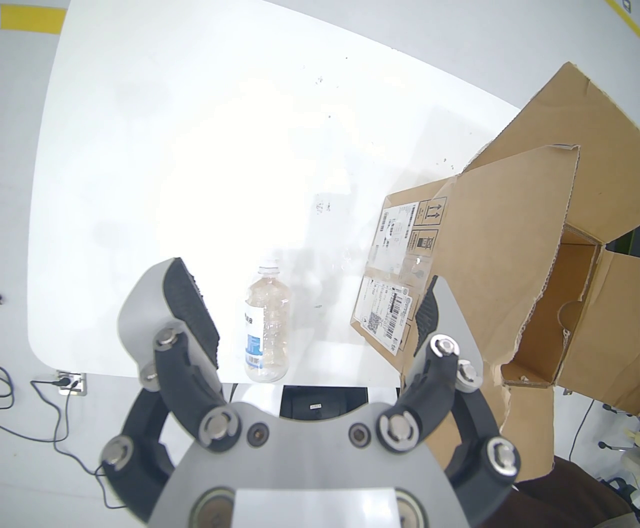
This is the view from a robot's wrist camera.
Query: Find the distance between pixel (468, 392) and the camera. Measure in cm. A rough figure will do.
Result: Close to 8cm.
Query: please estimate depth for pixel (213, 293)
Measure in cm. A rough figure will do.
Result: The depth is 37cm.
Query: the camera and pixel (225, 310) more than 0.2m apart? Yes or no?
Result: yes
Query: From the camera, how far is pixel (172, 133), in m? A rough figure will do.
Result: Pixel (172, 133) sits about 0.32m away.
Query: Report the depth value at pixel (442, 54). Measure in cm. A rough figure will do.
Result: Depth: 104cm.
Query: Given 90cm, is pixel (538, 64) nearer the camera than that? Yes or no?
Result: no
